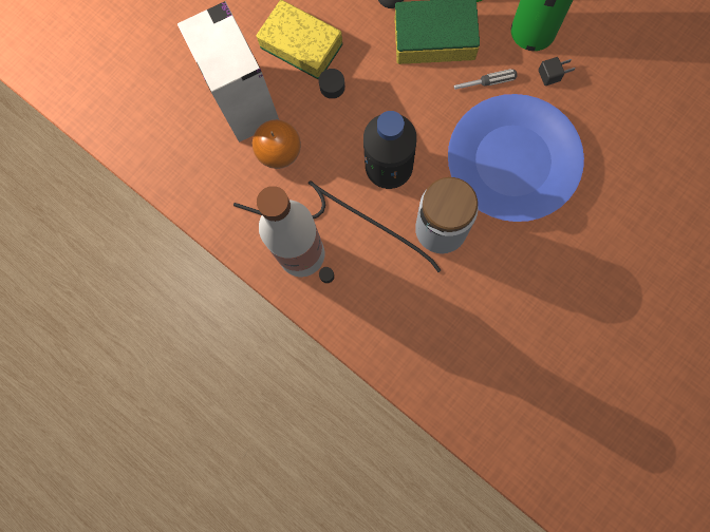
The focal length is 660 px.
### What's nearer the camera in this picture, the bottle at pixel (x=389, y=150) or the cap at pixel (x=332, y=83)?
the bottle

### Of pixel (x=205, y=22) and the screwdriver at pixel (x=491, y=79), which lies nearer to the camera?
pixel (x=205, y=22)

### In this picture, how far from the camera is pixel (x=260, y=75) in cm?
75.3 centimeters

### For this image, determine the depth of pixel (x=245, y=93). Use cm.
77.3 centimeters

